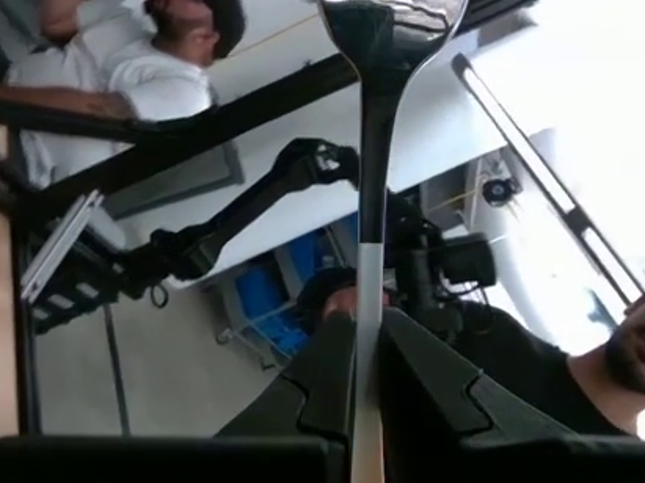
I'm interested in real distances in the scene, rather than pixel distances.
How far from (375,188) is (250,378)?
148.61 inches

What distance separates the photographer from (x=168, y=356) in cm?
258.5

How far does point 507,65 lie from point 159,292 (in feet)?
9.79

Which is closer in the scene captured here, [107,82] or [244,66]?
[107,82]

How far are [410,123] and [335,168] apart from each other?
2611 millimetres

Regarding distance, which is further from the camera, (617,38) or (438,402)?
(617,38)

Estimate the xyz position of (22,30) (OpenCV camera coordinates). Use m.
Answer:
(-0.477, -0.335, 0.780)

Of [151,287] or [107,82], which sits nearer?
[151,287]

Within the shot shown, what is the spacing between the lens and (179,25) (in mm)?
1401

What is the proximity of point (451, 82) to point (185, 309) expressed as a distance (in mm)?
2245

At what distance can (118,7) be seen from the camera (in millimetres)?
1399

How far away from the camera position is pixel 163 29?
1.40 m

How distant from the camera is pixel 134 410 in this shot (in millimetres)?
2062

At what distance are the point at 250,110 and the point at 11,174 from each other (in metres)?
0.32

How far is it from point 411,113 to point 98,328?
2.29 m

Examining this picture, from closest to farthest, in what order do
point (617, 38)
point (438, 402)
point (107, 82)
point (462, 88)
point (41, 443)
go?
1. point (41, 443)
2. point (438, 402)
3. point (107, 82)
4. point (617, 38)
5. point (462, 88)

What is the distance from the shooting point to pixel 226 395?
10.207ft

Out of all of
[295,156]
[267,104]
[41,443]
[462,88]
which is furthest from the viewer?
[462,88]

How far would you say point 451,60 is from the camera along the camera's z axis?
133.11 inches

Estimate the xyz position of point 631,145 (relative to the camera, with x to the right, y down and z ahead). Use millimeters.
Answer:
(1697, -530, 2853)

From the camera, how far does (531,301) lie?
4.10 metres

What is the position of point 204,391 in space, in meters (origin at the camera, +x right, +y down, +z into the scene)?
(-0.665, 0.844, 2.831)

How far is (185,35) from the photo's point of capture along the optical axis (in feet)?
4.65
